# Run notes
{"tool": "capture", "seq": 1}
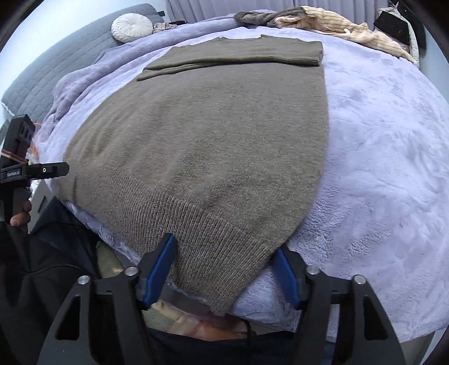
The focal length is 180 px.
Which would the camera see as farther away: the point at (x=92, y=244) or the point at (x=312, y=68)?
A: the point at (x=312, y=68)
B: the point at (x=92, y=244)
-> B
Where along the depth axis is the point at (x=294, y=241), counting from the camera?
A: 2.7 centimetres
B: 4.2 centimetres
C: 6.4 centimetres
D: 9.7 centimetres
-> D
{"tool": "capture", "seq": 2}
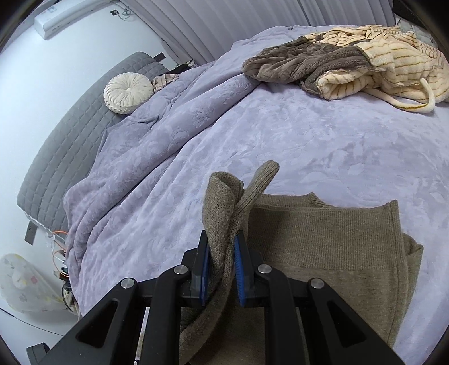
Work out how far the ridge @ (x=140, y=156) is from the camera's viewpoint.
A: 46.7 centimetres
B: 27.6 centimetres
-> A
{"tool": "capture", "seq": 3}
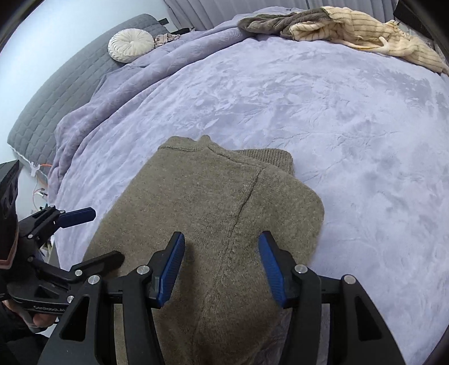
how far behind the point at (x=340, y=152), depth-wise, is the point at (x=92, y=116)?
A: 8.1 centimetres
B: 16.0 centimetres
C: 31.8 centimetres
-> C
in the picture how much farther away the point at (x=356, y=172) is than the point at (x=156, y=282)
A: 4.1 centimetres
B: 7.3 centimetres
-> B
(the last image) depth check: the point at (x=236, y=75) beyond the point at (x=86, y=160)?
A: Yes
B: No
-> B
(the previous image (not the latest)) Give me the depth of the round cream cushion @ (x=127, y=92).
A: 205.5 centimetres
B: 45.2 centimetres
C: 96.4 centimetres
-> C
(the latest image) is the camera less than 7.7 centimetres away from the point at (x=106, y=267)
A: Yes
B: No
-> B
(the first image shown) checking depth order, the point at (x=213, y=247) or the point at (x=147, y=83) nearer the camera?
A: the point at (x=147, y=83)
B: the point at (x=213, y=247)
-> B
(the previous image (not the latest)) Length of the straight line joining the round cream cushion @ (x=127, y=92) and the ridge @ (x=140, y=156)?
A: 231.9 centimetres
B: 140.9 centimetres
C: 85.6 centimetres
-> C
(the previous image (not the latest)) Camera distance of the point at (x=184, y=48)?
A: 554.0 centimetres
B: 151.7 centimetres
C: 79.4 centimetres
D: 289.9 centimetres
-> B
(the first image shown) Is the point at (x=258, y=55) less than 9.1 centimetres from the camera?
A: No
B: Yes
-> A
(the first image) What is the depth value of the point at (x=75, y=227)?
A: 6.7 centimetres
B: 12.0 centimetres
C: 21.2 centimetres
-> C
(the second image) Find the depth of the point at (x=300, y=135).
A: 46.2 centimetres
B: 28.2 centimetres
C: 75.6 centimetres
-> B
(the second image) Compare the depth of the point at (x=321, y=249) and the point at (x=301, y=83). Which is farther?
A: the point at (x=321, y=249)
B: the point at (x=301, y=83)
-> B
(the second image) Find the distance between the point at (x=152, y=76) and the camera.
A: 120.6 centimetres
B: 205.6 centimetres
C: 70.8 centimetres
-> A
